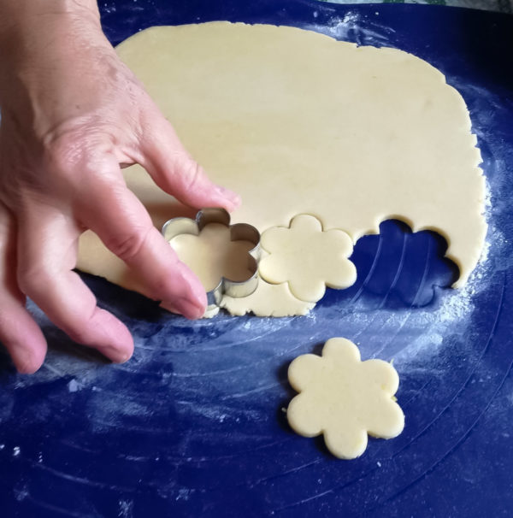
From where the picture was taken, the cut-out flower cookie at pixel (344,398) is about 14.0 inches away.
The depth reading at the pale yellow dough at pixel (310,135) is 17.4 inches.
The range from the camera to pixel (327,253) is 15.6 inches.
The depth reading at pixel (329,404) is 13.9 inches.
